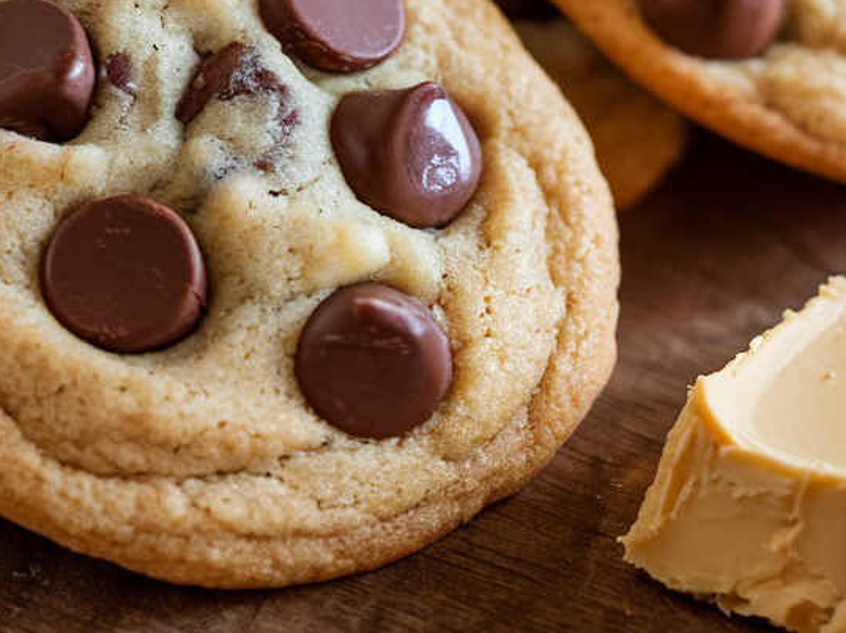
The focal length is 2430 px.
Query: What is the depth value of the chocolate chip at 125,274? Give it in mm.
Result: 210
Query: Distance from camera to the cookie with chocolate chips at 215,225: does it exceed 100 mm?
Result: Yes
Query: What is the depth value of the point at 259,512? Give it in mm.
Result: 209
Query: What's the z-distance of the point at 65,462 from the camera? Give it in mm.
Result: 208
Query: Less than 500 mm between the lens and the point at 571,301?
Result: Yes
Query: Tell me how far into the scene the point at 671,270 sits, measured from the camera. Give it in mm.
Result: 254
